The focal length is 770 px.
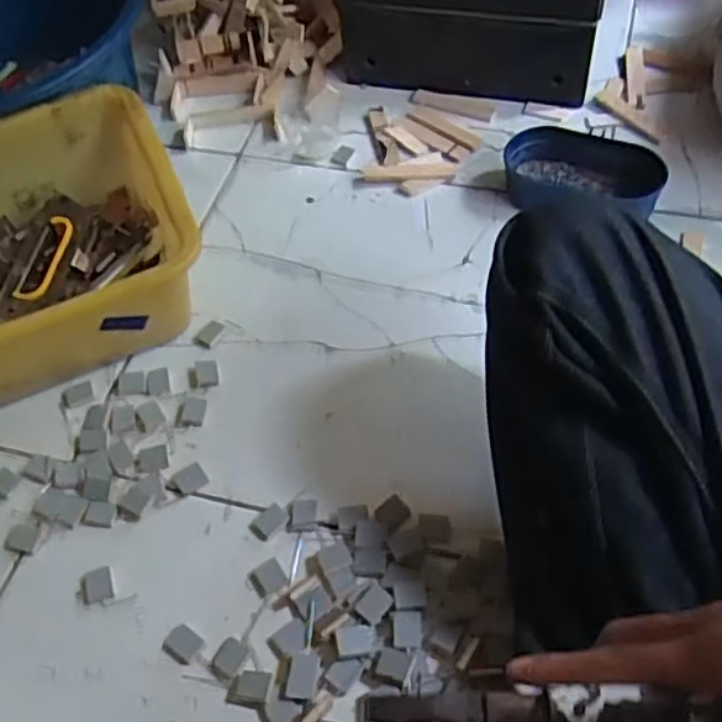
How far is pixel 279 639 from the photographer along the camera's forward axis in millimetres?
556

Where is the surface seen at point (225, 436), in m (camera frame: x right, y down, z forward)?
(-0.116, 0.065, 0.658)

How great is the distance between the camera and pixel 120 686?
0.544 meters

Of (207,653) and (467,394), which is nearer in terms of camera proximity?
(207,653)

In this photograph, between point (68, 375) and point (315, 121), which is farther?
point (315, 121)

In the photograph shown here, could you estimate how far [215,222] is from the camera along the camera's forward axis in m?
0.807

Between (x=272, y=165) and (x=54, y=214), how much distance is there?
0.781 ft

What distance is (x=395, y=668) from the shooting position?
52.6cm

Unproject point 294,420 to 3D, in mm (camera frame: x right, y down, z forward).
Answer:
(-57, 51, 662)

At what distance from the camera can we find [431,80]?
88.4 cm

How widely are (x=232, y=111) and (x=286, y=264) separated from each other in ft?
0.764

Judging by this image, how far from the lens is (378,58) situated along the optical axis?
88.5 cm

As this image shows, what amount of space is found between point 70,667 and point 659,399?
44.6 centimetres

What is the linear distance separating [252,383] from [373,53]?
43.1cm

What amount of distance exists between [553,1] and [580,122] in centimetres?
13.5

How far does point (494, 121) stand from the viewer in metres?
0.856

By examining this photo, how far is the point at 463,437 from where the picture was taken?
25.23 inches

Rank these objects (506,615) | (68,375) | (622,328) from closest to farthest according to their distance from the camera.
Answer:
(622,328)
(506,615)
(68,375)

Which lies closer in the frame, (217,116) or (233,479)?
(233,479)

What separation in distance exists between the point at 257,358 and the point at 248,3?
446 mm

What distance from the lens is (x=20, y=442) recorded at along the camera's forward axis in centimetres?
67.2

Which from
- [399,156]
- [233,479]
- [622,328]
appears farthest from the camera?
[399,156]

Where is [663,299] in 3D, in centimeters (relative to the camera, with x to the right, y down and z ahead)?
(18.0, -3.6, 45.2)
